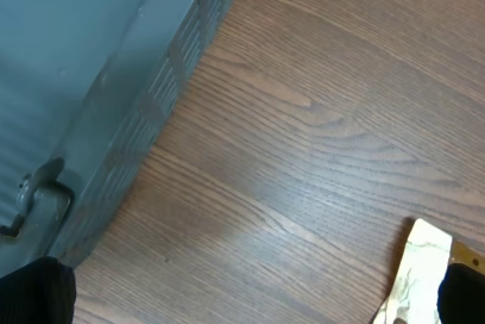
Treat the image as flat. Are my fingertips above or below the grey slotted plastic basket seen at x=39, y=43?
Below
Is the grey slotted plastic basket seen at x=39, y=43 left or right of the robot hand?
Left
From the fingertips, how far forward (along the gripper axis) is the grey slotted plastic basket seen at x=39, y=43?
33.2 cm
